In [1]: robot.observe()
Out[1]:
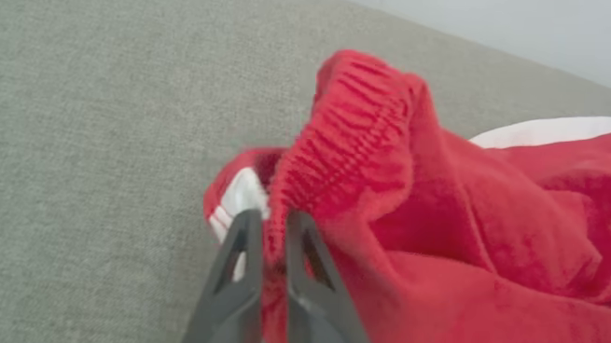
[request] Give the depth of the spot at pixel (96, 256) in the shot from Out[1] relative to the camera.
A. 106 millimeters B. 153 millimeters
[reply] B. 153 millimeters
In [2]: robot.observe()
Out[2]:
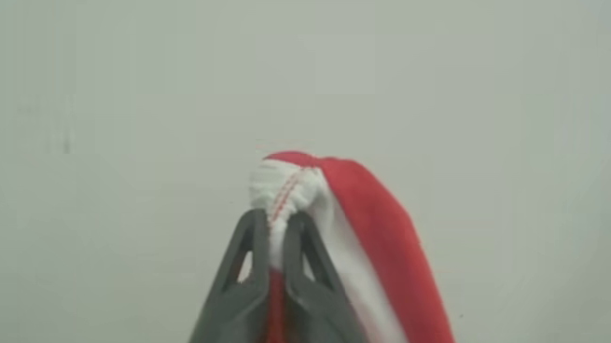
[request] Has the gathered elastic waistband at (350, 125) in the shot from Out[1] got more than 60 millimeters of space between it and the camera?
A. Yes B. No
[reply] A. Yes
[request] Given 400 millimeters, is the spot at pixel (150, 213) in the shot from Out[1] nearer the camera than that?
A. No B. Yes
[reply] B. Yes
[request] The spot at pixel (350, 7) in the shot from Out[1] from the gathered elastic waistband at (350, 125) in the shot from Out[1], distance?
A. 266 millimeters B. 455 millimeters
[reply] A. 266 millimeters
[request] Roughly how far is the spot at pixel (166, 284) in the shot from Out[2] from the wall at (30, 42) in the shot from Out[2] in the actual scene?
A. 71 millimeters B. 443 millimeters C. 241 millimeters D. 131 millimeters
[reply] C. 241 millimeters
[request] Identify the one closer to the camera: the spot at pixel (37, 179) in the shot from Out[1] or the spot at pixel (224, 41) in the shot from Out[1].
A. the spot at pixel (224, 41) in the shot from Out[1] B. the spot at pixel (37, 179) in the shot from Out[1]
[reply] B. the spot at pixel (37, 179) in the shot from Out[1]
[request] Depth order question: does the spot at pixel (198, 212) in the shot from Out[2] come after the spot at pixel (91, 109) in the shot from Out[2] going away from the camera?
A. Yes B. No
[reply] A. Yes
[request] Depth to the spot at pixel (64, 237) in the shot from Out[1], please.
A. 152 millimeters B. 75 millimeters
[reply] A. 152 millimeters
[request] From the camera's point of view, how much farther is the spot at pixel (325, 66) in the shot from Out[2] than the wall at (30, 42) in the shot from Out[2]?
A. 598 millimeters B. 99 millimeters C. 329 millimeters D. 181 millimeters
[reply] B. 99 millimeters
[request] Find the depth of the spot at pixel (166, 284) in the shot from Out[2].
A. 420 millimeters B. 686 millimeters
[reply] A. 420 millimeters
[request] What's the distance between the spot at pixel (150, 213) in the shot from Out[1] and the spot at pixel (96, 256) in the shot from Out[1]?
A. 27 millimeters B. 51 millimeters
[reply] A. 27 millimeters
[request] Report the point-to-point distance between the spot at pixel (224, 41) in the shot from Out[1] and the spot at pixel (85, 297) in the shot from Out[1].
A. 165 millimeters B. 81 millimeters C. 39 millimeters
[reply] A. 165 millimeters
